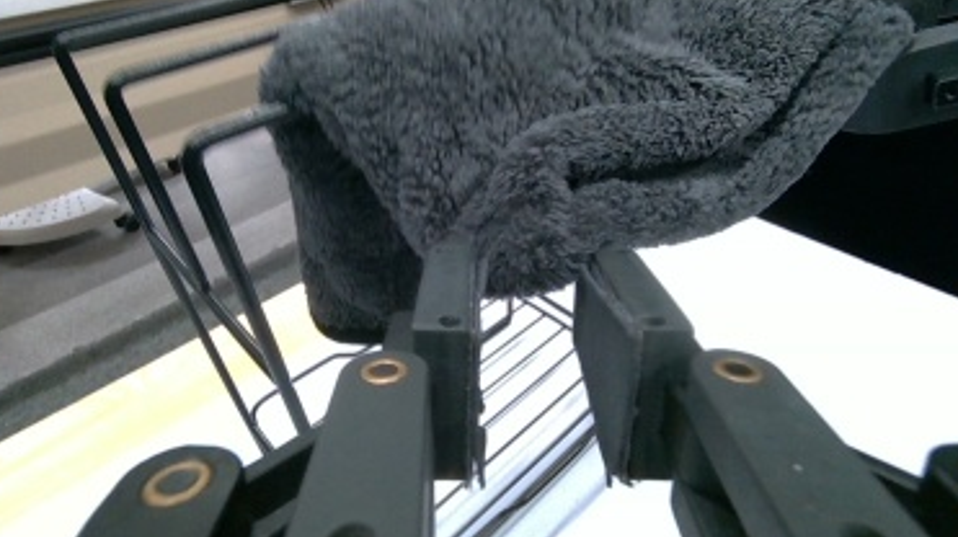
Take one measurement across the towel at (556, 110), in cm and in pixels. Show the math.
Actual size ≈ 15.7 cm
Edges: (294, 187), (901, 10)
Size in pixels = √((901 − 294)² + (187 − 10)²) = 632 px
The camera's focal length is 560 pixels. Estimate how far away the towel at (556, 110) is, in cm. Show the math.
Distance = focal length × actual size ÷ size in pixels = 560 × 15.7 ÷ 632 = 13.9 cm
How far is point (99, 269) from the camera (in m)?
1.493
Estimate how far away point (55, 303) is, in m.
1.397
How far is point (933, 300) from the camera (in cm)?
43.6
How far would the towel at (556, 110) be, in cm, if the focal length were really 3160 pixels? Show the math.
Distance = focal length × actual size ÷ size in pixels = 3160 × 15.7 ÷ 632 = 78.5 cm
